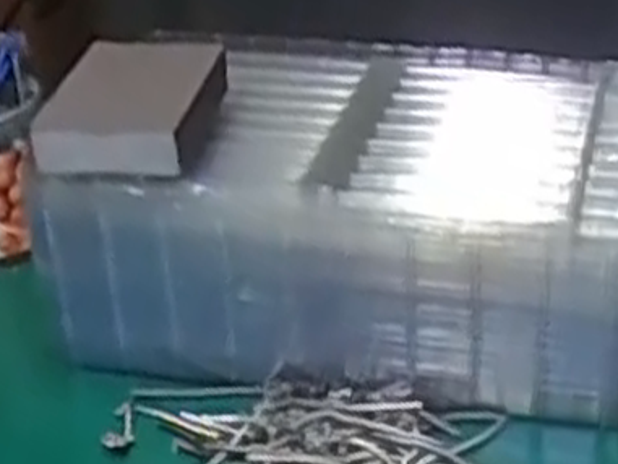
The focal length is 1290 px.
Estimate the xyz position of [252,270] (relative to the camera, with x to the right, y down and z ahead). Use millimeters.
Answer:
(-24, 16, 553)

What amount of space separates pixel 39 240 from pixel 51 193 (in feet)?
0.087

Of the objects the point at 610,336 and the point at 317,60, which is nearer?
the point at 610,336

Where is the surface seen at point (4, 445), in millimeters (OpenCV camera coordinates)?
(-190, 133, 797)

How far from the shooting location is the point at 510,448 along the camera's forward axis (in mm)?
553

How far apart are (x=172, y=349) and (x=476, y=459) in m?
0.150

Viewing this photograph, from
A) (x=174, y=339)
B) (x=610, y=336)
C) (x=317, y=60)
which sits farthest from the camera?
(x=317, y=60)

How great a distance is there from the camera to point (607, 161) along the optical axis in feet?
1.861

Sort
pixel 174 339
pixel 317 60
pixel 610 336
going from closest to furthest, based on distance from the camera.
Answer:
pixel 610 336 < pixel 174 339 < pixel 317 60

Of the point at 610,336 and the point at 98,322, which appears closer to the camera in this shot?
the point at 610,336

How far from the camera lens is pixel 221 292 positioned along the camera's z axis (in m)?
0.565

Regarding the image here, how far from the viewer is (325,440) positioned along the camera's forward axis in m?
0.545

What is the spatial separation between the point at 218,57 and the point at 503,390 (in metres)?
0.200

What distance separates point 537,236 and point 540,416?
0.093 metres

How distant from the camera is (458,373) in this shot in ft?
1.847

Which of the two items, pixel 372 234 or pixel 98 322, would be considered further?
pixel 98 322

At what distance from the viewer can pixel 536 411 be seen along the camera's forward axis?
0.563m

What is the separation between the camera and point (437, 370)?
56.6cm

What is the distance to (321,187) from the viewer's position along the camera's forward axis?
548mm

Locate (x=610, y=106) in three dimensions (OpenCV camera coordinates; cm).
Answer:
(14.6, -6.1, 62.9)

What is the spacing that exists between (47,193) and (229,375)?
0.119m

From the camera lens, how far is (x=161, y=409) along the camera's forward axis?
0.588m

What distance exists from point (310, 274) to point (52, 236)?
12.0 cm
